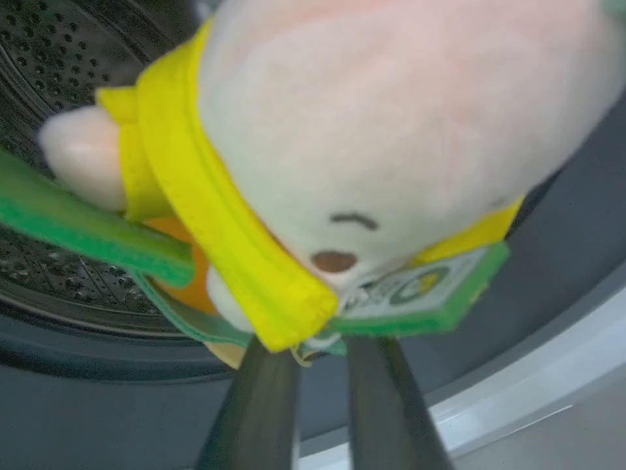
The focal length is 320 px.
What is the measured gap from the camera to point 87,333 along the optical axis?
19.1 cm

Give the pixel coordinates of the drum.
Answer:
(14, 64)

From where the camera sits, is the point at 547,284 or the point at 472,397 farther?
the point at 472,397

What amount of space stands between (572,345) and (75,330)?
312 mm

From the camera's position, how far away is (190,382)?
207 millimetres

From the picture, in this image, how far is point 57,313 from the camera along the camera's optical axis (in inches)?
7.24

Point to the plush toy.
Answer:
[373,130]

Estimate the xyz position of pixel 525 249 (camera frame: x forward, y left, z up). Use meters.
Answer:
(0.175, -0.122, -0.009)

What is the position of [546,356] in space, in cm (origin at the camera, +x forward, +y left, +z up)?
(20.7, -15.9, -8.4)

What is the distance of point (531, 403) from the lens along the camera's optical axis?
0.750ft

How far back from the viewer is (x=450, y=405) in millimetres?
236

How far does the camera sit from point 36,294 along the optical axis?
0.180 metres

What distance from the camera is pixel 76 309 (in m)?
0.194

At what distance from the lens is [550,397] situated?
0.731 ft

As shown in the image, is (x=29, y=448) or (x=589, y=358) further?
(x=589, y=358)

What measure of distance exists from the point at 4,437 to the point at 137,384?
65mm

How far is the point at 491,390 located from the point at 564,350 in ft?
0.194

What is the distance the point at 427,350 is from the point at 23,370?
0.708 ft

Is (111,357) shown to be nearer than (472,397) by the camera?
Yes
